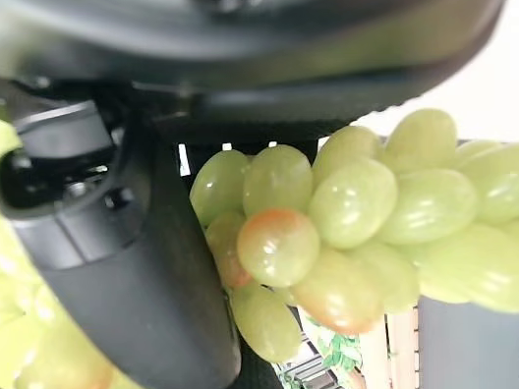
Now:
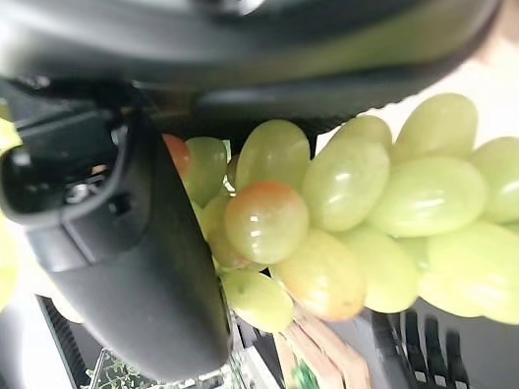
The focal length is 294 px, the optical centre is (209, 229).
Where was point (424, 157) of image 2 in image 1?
moved
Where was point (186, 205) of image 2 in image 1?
on the gripper
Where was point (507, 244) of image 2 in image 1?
moved
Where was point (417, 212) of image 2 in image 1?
moved
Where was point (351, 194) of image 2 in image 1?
moved
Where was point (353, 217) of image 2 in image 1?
moved
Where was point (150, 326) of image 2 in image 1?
moved
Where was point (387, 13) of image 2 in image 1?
on the gripper
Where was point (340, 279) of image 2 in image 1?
moved
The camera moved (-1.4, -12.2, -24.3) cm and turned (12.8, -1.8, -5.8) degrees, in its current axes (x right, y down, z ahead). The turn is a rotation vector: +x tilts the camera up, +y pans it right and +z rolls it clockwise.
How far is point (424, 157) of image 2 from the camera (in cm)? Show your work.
Same point in image 1: it moved, so can't triangulate
Depth: about 9.1 cm
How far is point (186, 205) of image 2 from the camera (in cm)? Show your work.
Same point in image 1: it moves with the camera, so can't triangulate
Depth: about 7.4 cm
